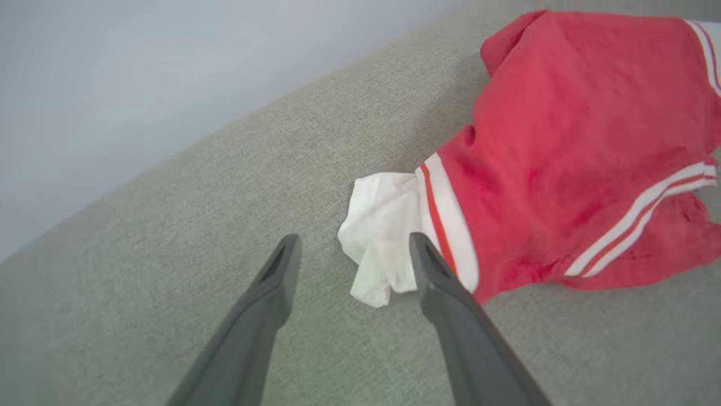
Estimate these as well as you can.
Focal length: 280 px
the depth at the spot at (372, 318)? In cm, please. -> 16 centimeters
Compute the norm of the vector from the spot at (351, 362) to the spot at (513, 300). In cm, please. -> 10 centimeters
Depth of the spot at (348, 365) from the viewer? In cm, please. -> 15 centimeters
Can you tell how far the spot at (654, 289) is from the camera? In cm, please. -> 15 centimeters
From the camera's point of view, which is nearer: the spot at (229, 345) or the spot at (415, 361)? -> The spot at (229, 345)
